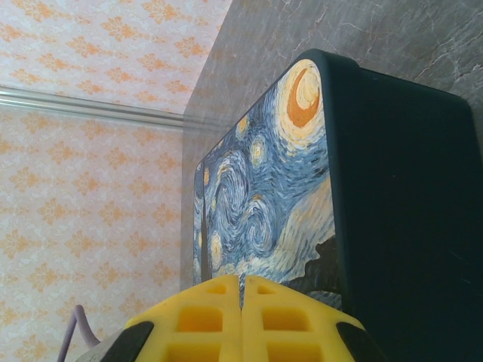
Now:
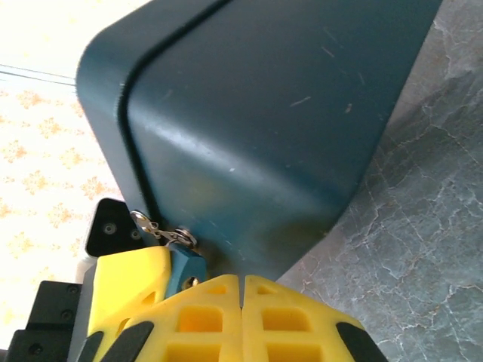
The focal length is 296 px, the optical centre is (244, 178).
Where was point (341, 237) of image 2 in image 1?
hidden
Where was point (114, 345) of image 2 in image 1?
on the gripper
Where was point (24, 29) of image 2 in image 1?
out of view
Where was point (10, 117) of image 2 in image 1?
out of view
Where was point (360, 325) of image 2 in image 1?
on the gripper
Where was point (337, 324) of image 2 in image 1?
on the gripper
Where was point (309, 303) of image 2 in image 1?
on the gripper
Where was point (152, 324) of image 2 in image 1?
on the gripper
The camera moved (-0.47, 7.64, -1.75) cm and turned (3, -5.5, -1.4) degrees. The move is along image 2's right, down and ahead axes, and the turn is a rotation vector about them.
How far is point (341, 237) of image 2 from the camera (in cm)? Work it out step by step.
Same point in image 1: hidden, so can't triangulate
Depth ≈ 21.2 cm
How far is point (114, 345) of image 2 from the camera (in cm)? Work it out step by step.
Same point in image 1: it moves with the camera, so can't triangulate
Depth ≈ 5.7 cm
